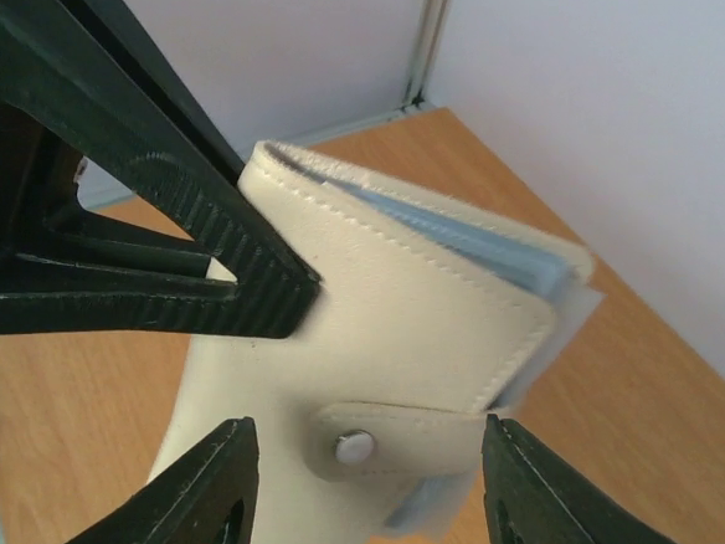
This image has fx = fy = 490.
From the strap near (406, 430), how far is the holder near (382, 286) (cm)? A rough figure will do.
approximately 4 cm
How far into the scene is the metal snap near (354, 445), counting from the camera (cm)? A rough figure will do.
approximately 11 cm
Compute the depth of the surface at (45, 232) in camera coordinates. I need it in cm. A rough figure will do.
approximately 10 cm
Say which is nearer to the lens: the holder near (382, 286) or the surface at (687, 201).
the holder near (382, 286)
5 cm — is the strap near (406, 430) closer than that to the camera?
no
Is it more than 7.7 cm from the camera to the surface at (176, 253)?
yes
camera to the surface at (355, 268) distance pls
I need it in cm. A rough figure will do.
approximately 10 cm
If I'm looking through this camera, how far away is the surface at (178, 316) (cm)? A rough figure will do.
approximately 10 cm
